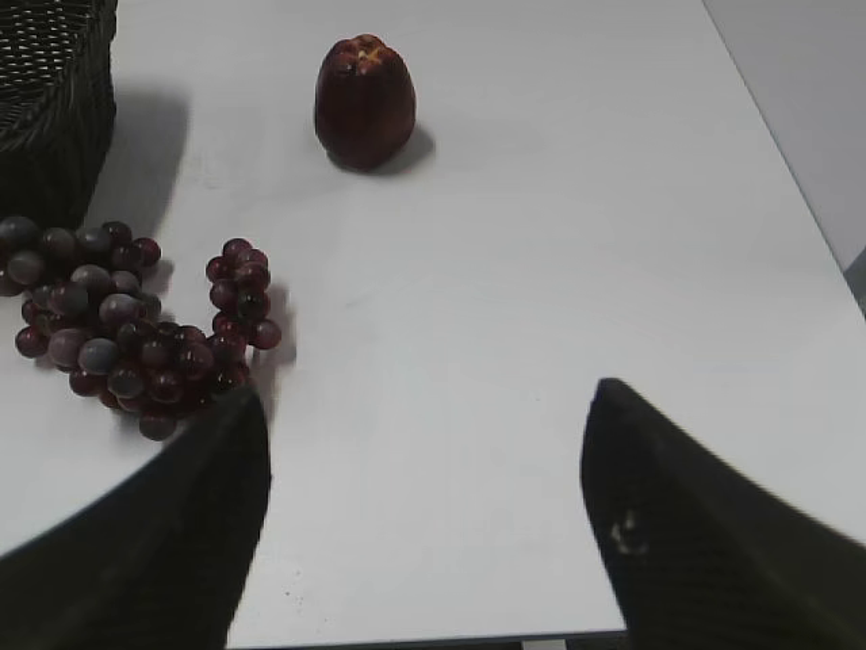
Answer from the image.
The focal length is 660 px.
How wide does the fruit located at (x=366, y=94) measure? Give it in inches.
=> 2.8 inches
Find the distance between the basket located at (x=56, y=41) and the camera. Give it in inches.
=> 20.8 inches
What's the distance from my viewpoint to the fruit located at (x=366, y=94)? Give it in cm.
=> 45.8 centimeters
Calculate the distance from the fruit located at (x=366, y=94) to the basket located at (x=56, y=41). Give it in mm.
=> 269 millimeters
